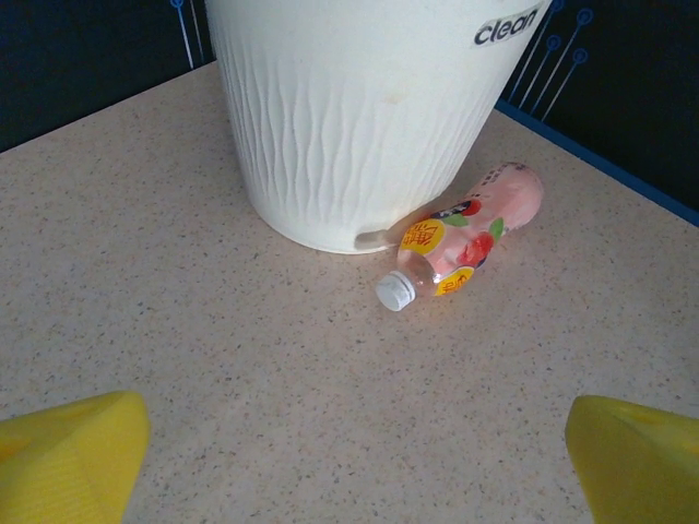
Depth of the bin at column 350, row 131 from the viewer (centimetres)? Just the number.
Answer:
28.3
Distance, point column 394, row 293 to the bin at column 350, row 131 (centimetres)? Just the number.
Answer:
13.7
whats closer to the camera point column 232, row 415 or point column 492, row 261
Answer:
point column 232, row 415
